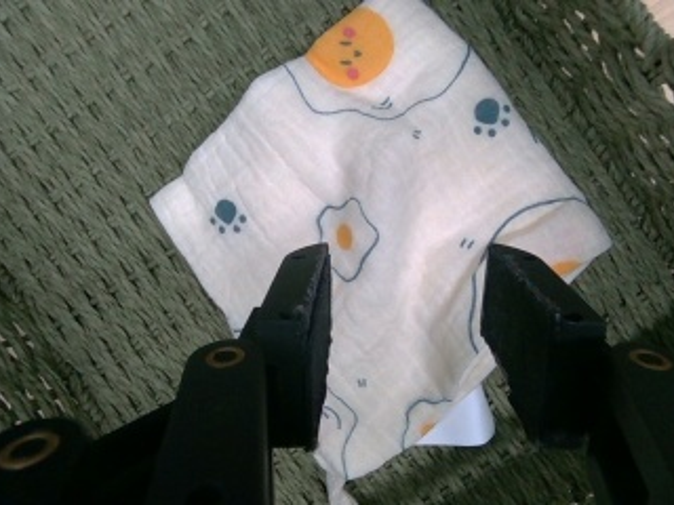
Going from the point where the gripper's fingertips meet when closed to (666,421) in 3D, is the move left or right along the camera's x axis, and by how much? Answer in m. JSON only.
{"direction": "right", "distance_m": 0.023}

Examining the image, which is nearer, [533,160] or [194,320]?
[533,160]

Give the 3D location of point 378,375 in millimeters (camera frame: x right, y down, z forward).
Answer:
(17, 49, 182)

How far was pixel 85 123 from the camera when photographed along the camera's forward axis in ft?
0.70

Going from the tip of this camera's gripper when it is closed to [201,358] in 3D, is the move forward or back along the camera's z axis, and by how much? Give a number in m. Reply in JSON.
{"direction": "back", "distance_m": 0.041}

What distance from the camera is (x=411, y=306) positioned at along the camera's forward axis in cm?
18.2

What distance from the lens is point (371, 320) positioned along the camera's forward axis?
0.594ft

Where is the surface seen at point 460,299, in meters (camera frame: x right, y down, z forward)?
(0.048, 0.019, 0.176)

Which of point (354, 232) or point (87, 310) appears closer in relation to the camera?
point (354, 232)

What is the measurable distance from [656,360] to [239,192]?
154mm

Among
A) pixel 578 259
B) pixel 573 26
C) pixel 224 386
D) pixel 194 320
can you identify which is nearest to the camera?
pixel 224 386

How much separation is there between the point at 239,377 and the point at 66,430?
0.02 metres

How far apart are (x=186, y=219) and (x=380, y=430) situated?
11.8 centimetres

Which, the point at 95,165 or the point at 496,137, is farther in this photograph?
the point at 95,165

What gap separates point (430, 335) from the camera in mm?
180

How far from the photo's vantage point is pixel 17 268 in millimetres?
219

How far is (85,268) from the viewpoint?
216 millimetres

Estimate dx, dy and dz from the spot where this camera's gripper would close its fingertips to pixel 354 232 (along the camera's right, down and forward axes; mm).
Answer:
(-10, -15, 65)

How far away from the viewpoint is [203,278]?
0.20 m

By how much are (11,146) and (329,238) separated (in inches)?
6.13

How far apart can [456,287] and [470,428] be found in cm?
6.2

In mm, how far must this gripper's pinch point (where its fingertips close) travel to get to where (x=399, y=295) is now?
70

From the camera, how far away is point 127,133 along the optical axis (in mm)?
211

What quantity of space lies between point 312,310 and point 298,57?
150mm

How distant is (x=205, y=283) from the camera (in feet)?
0.65

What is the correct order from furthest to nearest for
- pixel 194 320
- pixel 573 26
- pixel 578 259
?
pixel 194 320 → pixel 578 259 → pixel 573 26

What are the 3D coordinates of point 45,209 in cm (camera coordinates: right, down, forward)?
(-13.2, -2.0, 21.7)
